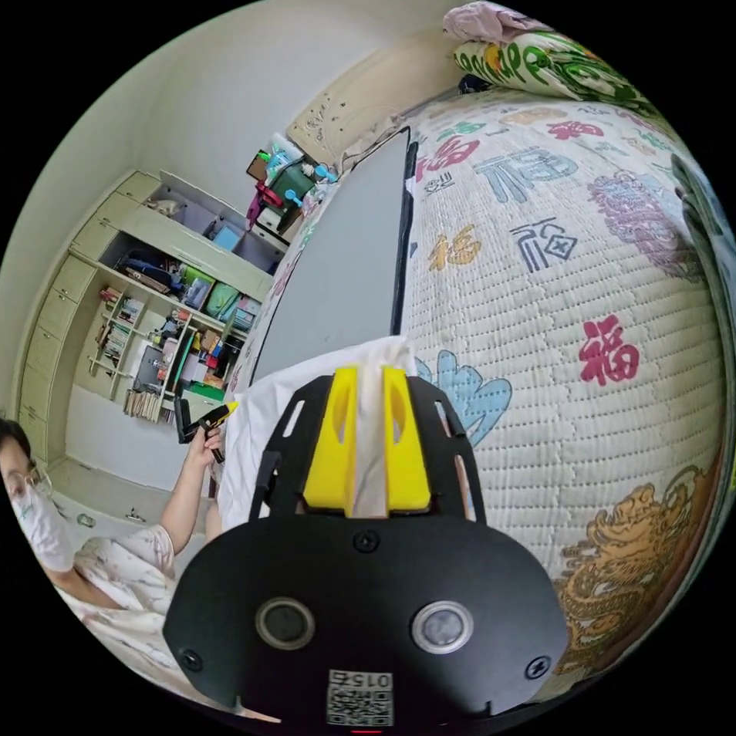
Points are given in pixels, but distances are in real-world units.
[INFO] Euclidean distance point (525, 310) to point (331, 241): 48.1 cm
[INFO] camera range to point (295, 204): 159.7 cm
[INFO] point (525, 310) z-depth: 14.6 cm
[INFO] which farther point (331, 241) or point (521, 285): Point (331, 241)
